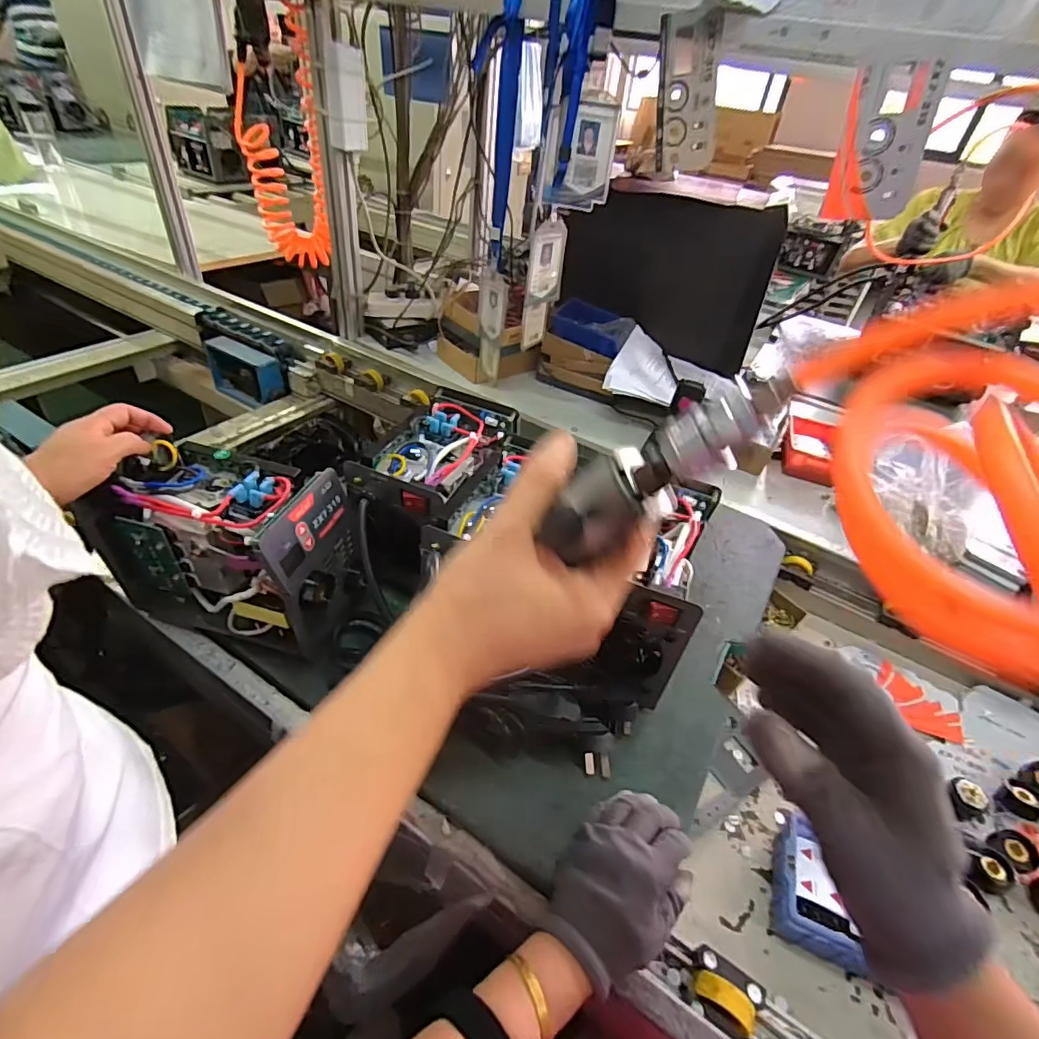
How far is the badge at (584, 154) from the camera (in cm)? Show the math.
Edge pixels: (602, 98), (576, 208)
True span ≈ 14.8 cm
Span in pixels = √((602 − 576)² + (208 − 98)²) = 113 px
Focal length ≈ 530 px
Distance from the camera = focal length × true span ÷ span in pixels = 530 × 14.8 ÷ 113 = 69.4 cm
